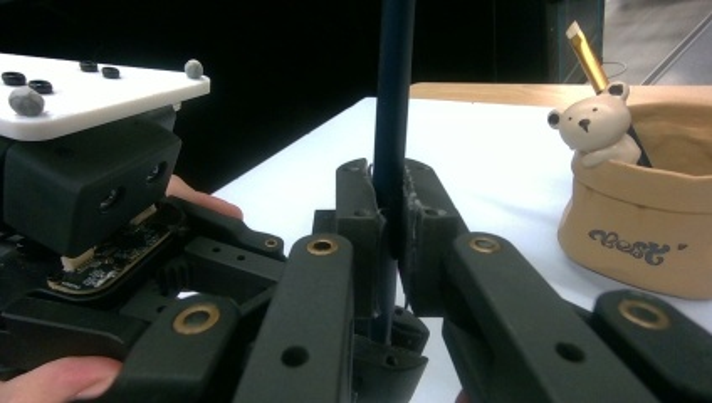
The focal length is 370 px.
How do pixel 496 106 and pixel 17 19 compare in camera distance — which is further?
pixel 17 19

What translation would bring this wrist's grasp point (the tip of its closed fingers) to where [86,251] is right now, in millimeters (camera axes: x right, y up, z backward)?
(-94, -9, -3)

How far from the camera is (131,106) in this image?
109mm

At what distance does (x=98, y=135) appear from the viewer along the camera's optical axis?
11.4cm

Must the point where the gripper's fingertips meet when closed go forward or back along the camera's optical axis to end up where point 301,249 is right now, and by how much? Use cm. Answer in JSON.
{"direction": "back", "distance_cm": 3.9}

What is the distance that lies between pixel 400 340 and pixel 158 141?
106 mm

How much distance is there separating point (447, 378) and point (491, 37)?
1326 mm

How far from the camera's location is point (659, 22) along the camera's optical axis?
7.201 feet

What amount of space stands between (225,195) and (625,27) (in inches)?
112.90

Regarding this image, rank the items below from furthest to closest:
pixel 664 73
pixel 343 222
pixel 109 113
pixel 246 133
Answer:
pixel 664 73 > pixel 246 133 > pixel 109 113 > pixel 343 222

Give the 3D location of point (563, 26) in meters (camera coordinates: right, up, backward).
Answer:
(0.809, 0.682, -1.410)

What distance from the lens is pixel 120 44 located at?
879 mm

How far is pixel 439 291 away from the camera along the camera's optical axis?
0.083 meters

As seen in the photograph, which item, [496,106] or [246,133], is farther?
[246,133]

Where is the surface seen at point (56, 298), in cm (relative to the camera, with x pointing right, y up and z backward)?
(-8.7, -2.8, -10.5)

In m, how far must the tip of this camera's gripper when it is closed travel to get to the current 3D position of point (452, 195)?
0.215

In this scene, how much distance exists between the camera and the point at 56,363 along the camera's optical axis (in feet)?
0.303

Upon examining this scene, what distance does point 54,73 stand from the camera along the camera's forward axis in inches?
4.60

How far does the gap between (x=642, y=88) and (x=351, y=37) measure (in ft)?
3.686

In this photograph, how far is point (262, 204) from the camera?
40.6 cm

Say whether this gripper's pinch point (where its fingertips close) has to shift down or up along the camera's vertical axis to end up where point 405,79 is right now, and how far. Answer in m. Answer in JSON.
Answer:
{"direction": "up", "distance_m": 0.038}

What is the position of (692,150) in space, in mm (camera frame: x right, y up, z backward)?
(175, 27, -189)

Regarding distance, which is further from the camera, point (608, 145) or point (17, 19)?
point (17, 19)

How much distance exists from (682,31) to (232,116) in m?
2.438

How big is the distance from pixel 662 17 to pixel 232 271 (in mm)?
3086

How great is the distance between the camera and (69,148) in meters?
0.104

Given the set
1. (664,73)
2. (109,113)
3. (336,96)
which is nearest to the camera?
(109,113)
